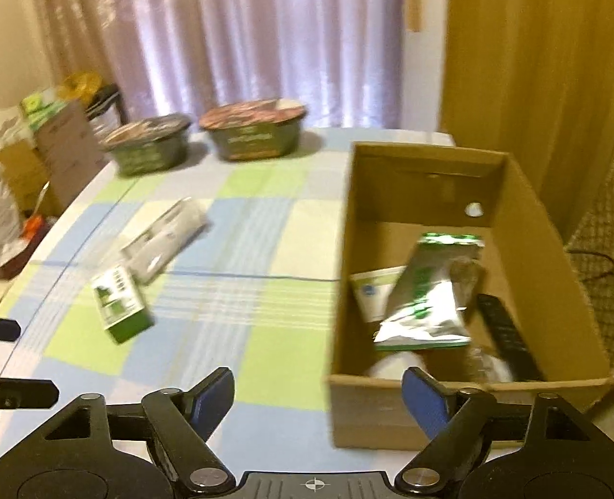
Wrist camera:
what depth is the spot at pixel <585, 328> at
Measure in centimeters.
About 22.4 centimeters.
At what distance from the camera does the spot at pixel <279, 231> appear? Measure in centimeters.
About 53.0 centimeters.
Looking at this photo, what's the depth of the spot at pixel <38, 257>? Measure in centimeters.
About 54.8 centimeters.
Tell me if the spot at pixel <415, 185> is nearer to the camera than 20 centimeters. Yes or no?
No.
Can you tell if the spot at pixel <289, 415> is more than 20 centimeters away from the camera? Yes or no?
Yes.
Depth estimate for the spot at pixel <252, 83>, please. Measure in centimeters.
About 154.3 centimeters.
